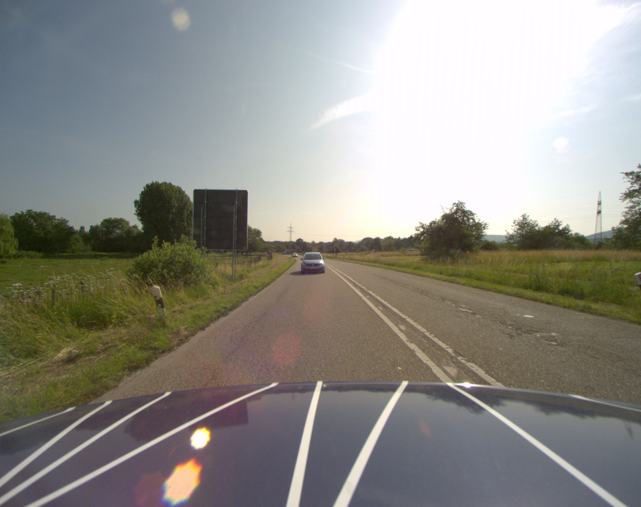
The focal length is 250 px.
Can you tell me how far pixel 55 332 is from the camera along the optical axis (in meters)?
4.88

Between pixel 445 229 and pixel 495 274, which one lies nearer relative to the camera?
pixel 495 274

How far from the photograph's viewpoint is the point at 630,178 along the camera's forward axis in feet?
118

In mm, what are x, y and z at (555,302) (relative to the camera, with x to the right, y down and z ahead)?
(6807, 1427, 7325)

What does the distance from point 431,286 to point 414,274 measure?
4.52m

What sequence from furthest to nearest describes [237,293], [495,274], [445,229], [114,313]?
[445,229]
[495,274]
[237,293]
[114,313]

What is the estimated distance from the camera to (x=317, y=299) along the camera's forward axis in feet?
29.4

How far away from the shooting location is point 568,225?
5583 cm

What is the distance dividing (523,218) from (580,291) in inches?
2480

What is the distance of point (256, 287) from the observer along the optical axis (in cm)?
1125

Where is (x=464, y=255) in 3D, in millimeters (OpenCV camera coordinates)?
(14745, 222, 25937)

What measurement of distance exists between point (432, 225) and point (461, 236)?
133 inches

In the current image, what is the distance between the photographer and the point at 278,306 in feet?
26.6

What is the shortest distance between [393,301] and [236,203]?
1030 cm

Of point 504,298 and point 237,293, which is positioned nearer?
point 504,298

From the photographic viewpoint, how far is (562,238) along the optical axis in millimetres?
49637

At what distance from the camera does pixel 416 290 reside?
33.2 feet

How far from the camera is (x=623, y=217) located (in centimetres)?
3649

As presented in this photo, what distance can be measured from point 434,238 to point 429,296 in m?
24.4

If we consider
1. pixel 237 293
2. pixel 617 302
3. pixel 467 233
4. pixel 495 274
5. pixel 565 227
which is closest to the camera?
pixel 617 302

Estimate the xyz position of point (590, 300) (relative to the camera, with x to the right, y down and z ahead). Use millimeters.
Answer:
(8146, 1408, 7628)

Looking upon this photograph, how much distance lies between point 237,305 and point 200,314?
1.10 m
